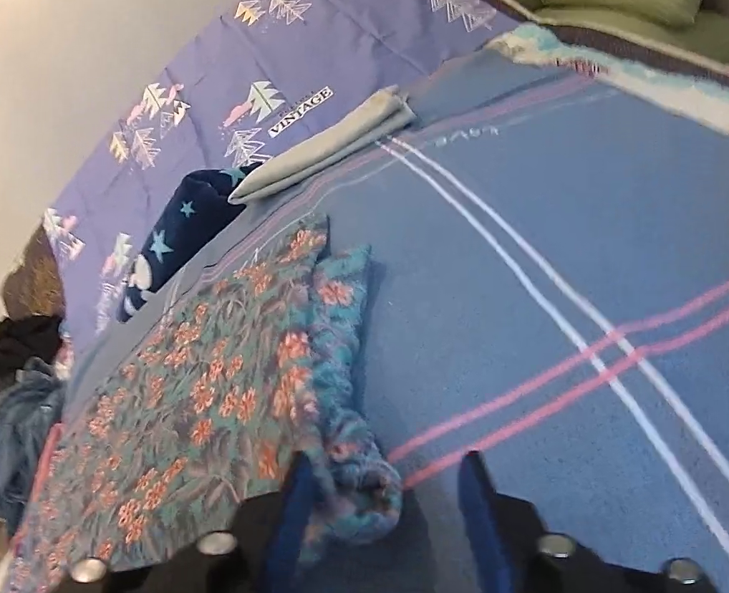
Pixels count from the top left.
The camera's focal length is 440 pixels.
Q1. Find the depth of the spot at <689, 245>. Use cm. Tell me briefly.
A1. Approximately 17.3 centimeters.

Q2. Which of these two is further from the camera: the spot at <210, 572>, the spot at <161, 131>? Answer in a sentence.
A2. The spot at <161, 131> is the farther one.

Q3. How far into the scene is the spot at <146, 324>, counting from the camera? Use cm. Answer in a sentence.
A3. The camera is 50.6 centimeters from the spot at <146, 324>.

